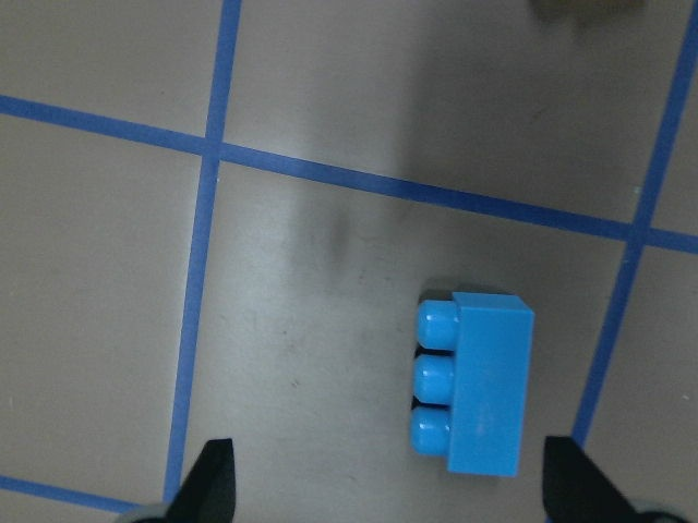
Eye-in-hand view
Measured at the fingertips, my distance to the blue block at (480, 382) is 4.1 inches.
